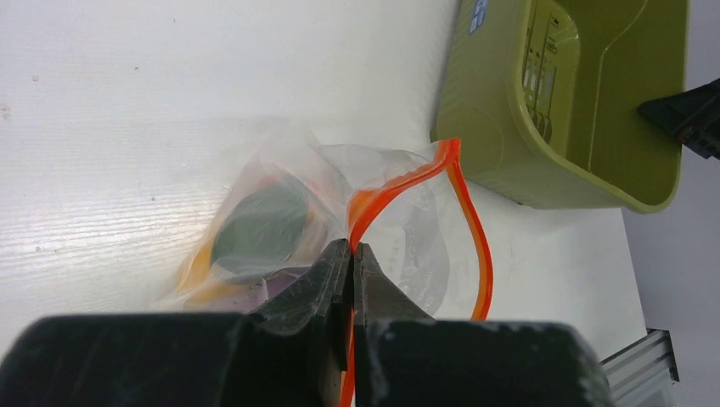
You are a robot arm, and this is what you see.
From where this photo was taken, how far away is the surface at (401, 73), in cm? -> 48.4 cm.
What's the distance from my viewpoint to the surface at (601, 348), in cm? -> 60.5 cm.
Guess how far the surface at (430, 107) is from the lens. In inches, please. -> 19.7 in.
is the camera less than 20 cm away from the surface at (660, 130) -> No.
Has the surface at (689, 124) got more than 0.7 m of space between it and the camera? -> No.
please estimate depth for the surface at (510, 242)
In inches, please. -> 21.3 in.
